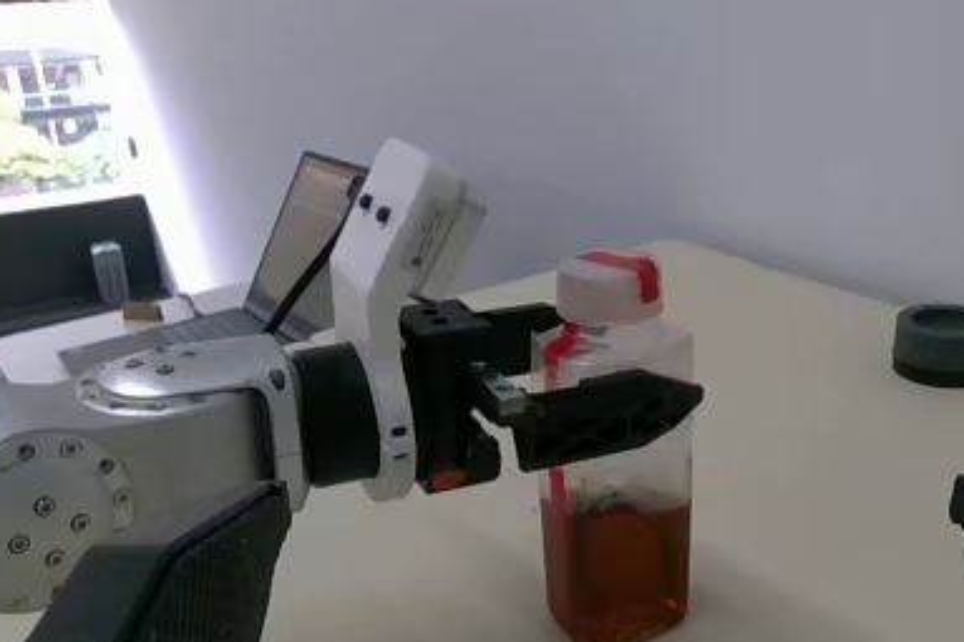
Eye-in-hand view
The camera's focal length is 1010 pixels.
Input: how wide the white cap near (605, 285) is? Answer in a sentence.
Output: The breadth of the white cap near (605, 285) is about 3.4cm.
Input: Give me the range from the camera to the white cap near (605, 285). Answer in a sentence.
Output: Looking through the camera, the white cap near (605, 285) is about 32.8cm away.
